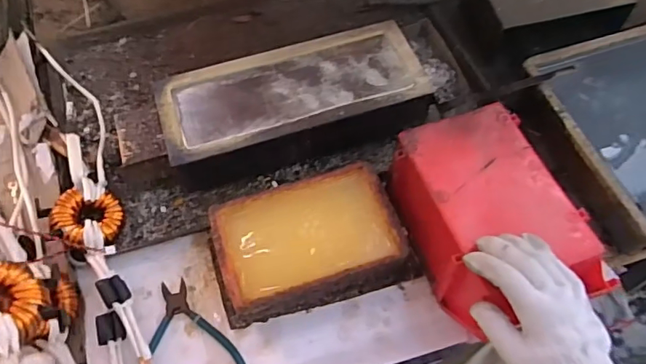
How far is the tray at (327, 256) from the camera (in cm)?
60.2
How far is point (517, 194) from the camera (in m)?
0.523
